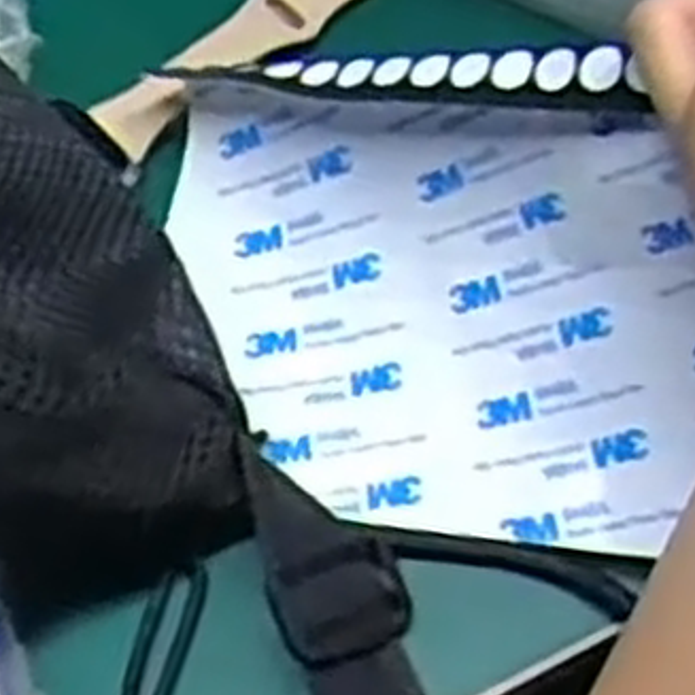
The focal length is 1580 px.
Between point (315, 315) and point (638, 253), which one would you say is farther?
point (315, 315)

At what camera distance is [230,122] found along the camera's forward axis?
39.6 cm

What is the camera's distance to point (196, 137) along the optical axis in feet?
1.31

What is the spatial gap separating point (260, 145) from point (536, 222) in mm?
78

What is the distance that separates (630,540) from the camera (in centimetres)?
33.5

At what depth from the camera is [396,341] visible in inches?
14.37

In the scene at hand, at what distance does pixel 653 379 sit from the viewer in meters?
0.34

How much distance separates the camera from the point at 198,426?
322mm

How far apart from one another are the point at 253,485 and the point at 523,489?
0.06 metres

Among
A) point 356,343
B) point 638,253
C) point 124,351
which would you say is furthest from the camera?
point 356,343

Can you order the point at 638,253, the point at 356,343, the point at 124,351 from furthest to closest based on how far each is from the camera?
the point at 356,343, the point at 638,253, the point at 124,351

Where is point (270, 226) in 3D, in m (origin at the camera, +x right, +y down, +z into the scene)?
(-0.019, -0.030, 0.386)

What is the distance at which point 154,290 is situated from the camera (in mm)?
325

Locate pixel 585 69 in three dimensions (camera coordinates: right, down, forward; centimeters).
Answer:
(4.9, -5.7, 32.1)

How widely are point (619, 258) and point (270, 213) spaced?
0.09 metres

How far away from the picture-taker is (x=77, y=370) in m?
0.29

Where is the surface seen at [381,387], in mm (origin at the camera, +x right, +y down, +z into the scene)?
(8, 9, 364)

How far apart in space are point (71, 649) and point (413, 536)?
0.255ft

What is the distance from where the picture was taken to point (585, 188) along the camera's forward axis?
0.34 metres

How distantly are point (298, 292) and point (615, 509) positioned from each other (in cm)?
9.2

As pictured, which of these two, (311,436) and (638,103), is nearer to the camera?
(638,103)

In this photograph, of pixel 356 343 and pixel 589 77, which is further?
pixel 356 343
